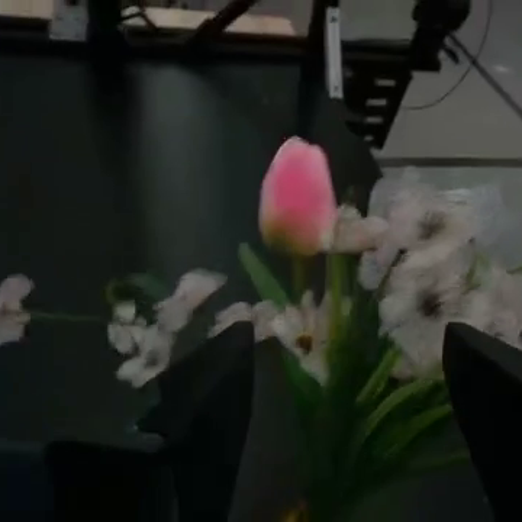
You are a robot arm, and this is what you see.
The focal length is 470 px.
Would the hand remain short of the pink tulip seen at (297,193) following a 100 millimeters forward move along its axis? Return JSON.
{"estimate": false}
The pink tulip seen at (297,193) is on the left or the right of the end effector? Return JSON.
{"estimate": "left"}
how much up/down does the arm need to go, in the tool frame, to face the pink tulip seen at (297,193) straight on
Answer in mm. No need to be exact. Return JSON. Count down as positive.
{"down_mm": -20}
